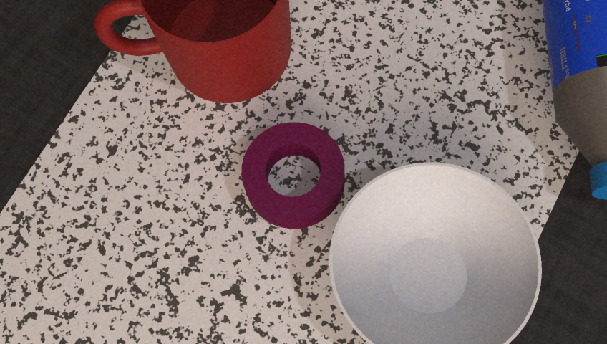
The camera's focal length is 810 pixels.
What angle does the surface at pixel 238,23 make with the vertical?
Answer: 90 degrees.
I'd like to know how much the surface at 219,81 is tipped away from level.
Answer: 88 degrees.
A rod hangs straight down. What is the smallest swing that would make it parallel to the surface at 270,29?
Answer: 1 degree.
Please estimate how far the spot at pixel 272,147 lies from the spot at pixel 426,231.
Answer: 100 millimeters.
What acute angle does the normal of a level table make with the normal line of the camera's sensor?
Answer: 20 degrees.
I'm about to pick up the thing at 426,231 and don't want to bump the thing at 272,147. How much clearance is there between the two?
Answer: 19 millimeters.
